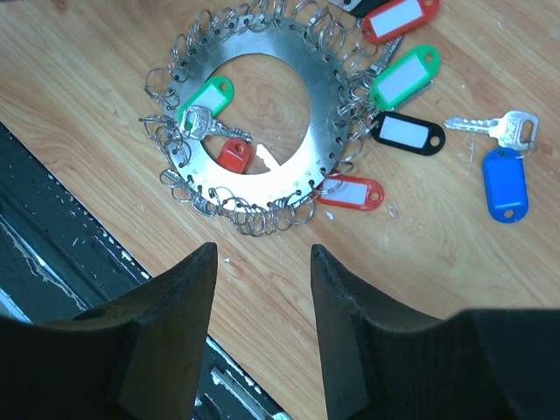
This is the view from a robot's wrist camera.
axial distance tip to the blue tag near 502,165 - 7.5 cm
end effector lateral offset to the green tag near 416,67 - 9.5 cm right
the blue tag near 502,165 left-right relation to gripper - right
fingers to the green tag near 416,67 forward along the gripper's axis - 12.6 cm
